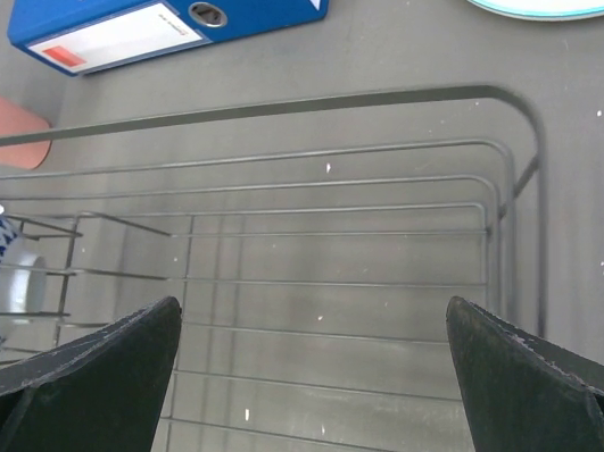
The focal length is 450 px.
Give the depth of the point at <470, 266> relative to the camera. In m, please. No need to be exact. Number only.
0.26
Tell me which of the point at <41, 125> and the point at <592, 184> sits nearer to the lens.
point at <592, 184>
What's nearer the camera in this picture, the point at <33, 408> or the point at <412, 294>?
point at <33, 408>
